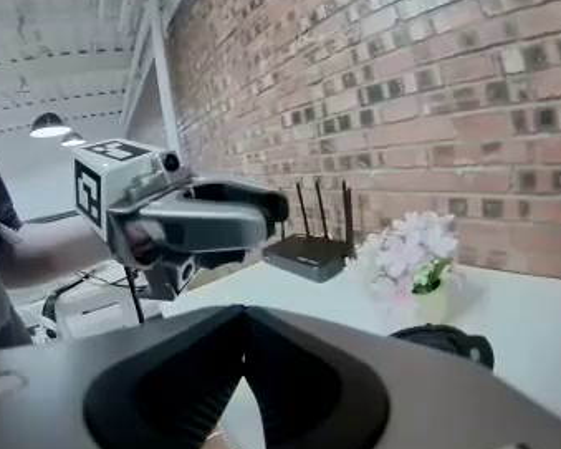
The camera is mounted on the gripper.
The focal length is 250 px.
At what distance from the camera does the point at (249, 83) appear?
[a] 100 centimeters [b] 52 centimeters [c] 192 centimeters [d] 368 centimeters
a
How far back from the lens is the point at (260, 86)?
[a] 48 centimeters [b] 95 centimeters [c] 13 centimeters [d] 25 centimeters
b
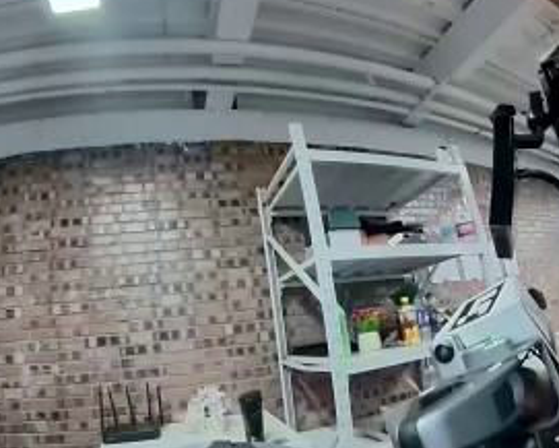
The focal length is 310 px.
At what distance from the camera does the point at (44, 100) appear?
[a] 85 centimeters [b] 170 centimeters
b
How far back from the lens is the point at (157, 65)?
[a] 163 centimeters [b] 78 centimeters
a
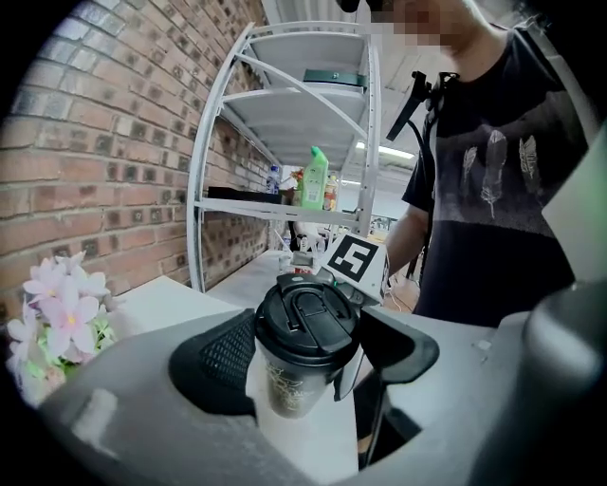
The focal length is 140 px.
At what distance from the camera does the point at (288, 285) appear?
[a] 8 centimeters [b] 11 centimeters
b
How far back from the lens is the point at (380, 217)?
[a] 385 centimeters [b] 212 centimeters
a
